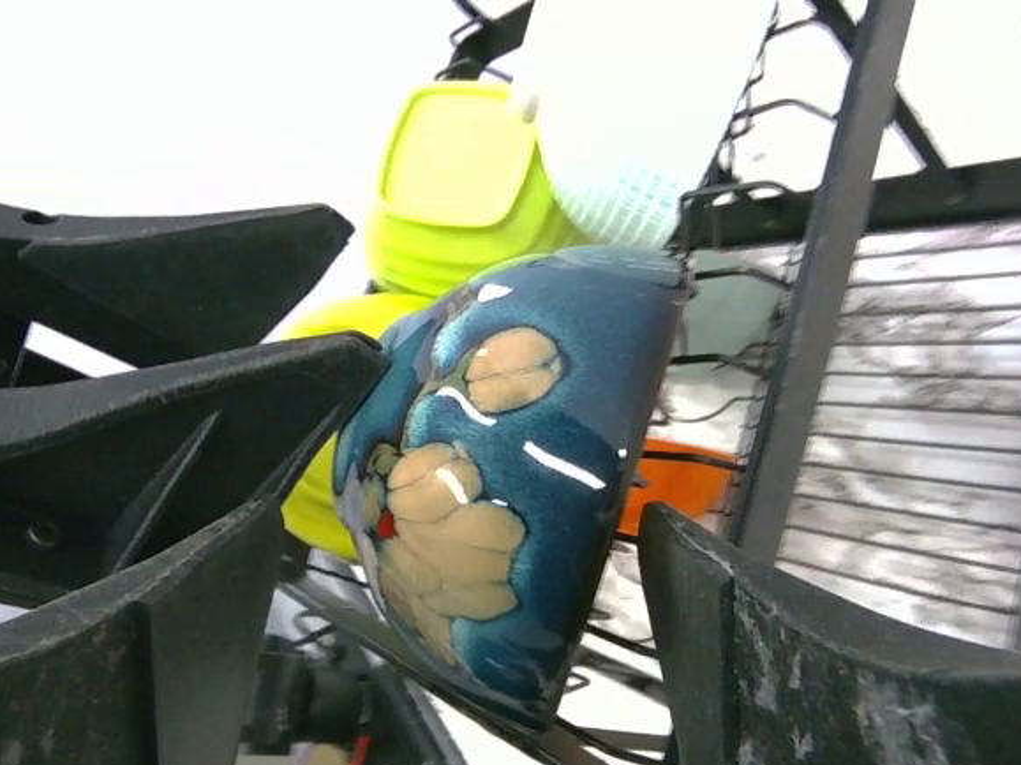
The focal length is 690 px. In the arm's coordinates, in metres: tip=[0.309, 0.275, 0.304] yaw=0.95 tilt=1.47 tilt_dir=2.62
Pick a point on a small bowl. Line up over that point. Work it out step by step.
Small bowl: at (487, 459)
Where the gripper would land: (456, 518)
Error right in the image ≈ 0.024 m
Error up in the image ≈ 0.000 m
Image right, in the arm's axes = (cos(yaw), sin(yaw)) = (cos(0.95), sin(0.95)) = (0.582, 0.813)
Image up, in the arm's axes = (-sin(yaw), cos(yaw)) = (-0.813, 0.582)
Move = error right × image right + error up × image up = 0.024 × (0.582, 0.813) + 0.000 × (-0.813, 0.582) = (0.014, 0.020) m
New position = tip + move = (0.309, 0.275) + (0.014, 0.020) = (0.323, 0.295) m
Length of the move = √(0.014² + 0.020²) = 0.024 m
Already lined up (within 0.02 m)? 0.024 ≥ 0.02, so no
